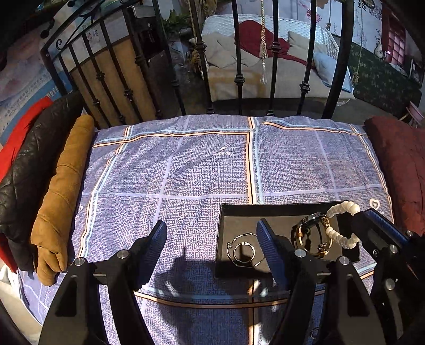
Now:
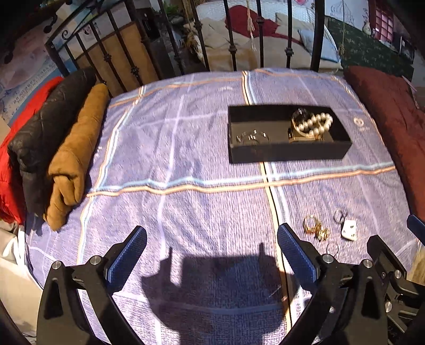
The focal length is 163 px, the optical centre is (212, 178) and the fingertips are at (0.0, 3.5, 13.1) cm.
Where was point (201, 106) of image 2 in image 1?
[191, 180]
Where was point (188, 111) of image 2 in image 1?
[175, 186]
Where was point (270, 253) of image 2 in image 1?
out of view
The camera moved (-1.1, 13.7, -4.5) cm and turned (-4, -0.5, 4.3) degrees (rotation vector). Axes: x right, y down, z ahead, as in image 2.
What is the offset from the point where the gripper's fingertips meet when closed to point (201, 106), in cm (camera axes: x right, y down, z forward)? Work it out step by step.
In image 1: (191, 180)
Lens distortion: too large to triangulate
Depth ≈ 31.9 cm
Right of the camera ≈ -2.2 cm
Down from the camera ≈ -15.2 cm
From the fingertips = (right, down, depth) - fingertips = (-2.2, -15.2, 31.9) - (0.0, 3.5, 13.1) = (-2.2, -18.7, 18.8) cm
Between the fingers? no
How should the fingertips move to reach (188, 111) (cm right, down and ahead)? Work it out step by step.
In image 1: (175, 186)
Lens distortion: too large to triangulate
Depth ≈ 31.6 cm
Right of the camera ≈ -4.8 cm
Down from the camera ≈ -14.0 cm
From the fingertips = (right, down, depth) - fingertips = (-4.8, -14.0, 31.6) - (0.0, 3.5, 13.1) = (-4.8, -17.5, 18.5) cm
Between the fingers? no
